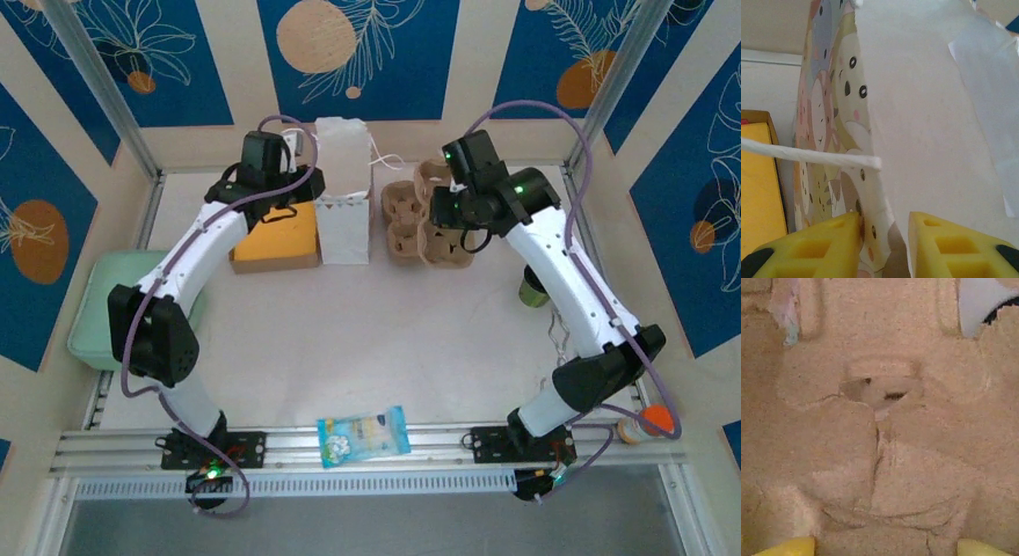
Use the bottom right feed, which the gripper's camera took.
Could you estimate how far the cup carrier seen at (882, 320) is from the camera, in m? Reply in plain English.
From the viewpoint of this photo, the cup carrier seen at (882, 320) is 0.115 m away.
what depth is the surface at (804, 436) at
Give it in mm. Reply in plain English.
The surface at (804, 436) appears at a camera distance of 107 mm.
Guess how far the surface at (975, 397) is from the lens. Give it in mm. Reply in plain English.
From the viewpoint of this photo, the surface at (975, 397) is 111 mm away.
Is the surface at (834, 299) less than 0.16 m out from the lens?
yes
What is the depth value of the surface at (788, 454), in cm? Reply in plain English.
The camera is separated from the surface at (788, 454) by 10.3 cm.
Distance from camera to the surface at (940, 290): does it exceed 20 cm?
no
